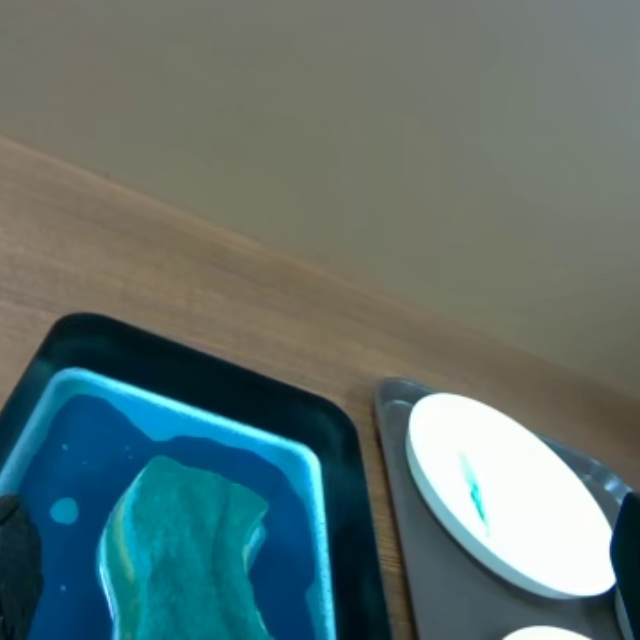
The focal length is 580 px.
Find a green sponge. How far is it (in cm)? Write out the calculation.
Position in the image: (180, 527)
Endpoints: (98, 548), (249, 548)
Span in pixels = 249 − 98 = 151 px
Physical span ≈ 6.5 cm
Depth = focal length × physical span / span in pixels = 580 × 6.5 / 151 = 25.0 cm
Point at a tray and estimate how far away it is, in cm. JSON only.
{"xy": [470, 607], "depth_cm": 34.3}
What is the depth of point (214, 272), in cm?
52.0
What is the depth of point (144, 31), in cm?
50.5
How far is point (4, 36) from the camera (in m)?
0.493
